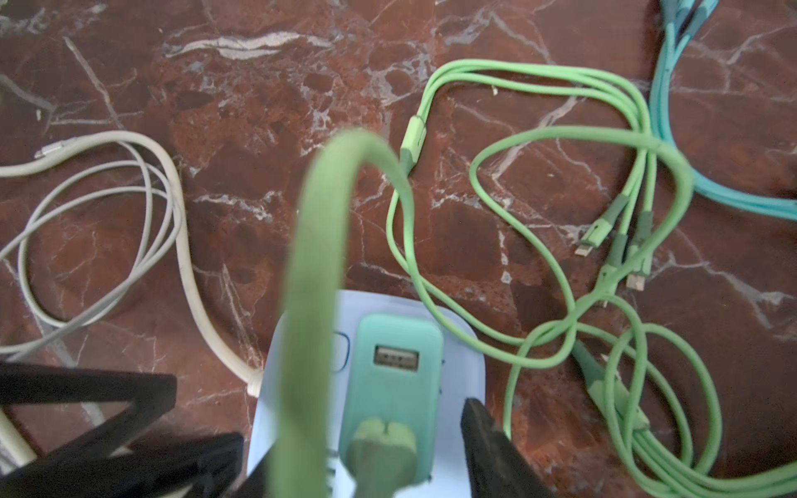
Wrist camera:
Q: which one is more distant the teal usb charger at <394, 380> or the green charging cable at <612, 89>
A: In terms of distance to the camera, between the teal usb charger at <394, 380> and the green charging cable at <612, 89> the larger belongs to the green charging cable.
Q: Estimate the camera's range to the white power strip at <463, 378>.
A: The white power strip at <463, 378> is at a depth of 11.8 cm.
